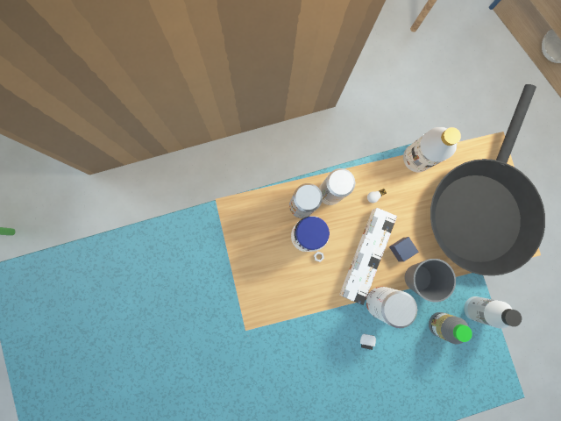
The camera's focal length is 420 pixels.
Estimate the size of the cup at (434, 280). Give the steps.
Actual size ≈ 9.2 cm
Edges: (405, 280), (455, 280)
Apparent size = 455 − 405 = 50 px
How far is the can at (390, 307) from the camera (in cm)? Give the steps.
Actual size ≈ 6.1 cm
Edges: (384, 321), (399, 290)
Apparent size = √((399 − 384)² + (321 − 290)²) = 34 px
Depth = focal length × actual size ÷ apparent size = 420 × 6.1 ÷ 34 = 75.4 cm
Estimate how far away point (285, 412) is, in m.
0.844
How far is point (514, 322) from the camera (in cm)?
74.6
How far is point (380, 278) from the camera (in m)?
0.880
